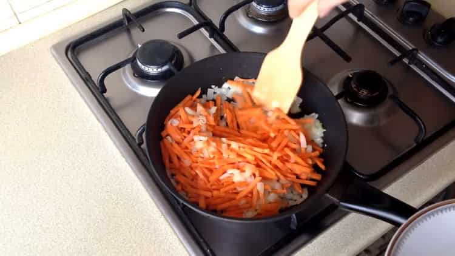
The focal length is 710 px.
further back: the frying pan located at (x=312, y=103) or the pan handle located at (x=375, y=203) ... The frying pan
sensor-to-point (x=75, y=186) distance ... 103 centimeters
the orange carrot pile located at (x=238, y=154) ↔ the gas burner located at (x=364, y=97) distance ... 22 centimeters
est. distance the pan handle located at (x=375, y=203) to the frying pan located at (x=312, y=103) ... 23 centimeters
closer to viewer point (x=76, y=23) vs the orange carrot pile located at (x=238, y=154) ... The orange carrot pile located at (x=238, y=154)
